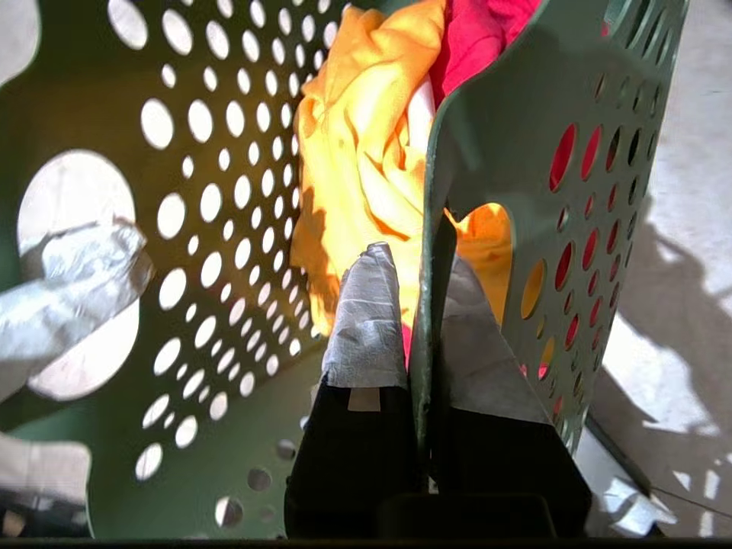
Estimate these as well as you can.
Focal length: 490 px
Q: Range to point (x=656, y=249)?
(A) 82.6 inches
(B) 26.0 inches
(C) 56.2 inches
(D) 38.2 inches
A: (B) 26.0 inches
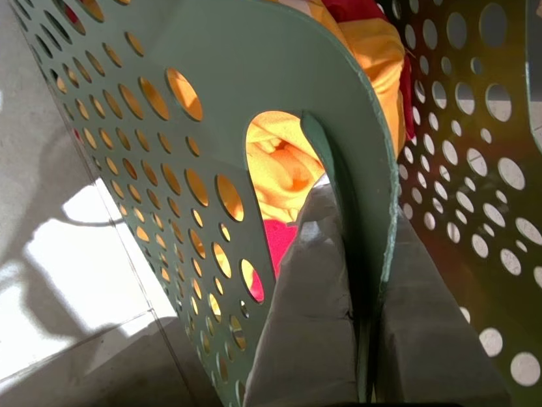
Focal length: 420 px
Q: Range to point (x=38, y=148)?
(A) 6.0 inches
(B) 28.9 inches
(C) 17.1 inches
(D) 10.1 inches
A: (C) 17.1 inches
